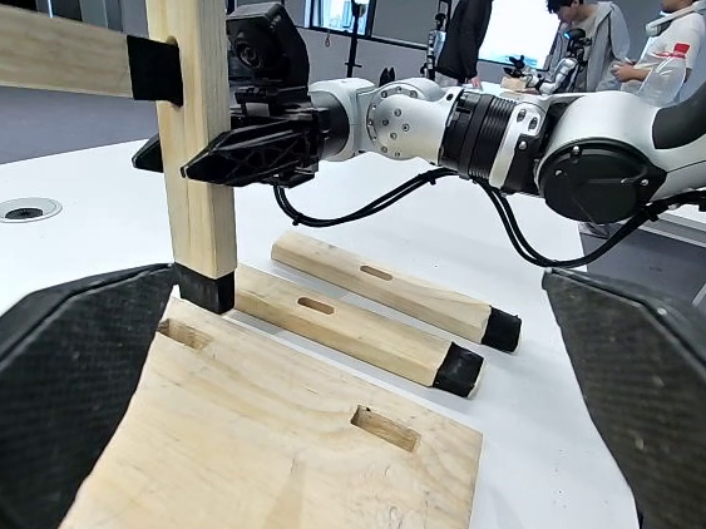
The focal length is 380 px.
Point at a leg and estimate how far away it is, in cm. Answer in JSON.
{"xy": [192, 125], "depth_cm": 21.7}
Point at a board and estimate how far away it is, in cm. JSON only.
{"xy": [270, 453], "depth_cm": 18.2}
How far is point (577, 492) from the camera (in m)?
0.219
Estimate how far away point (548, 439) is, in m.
0.247
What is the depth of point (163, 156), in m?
0.233
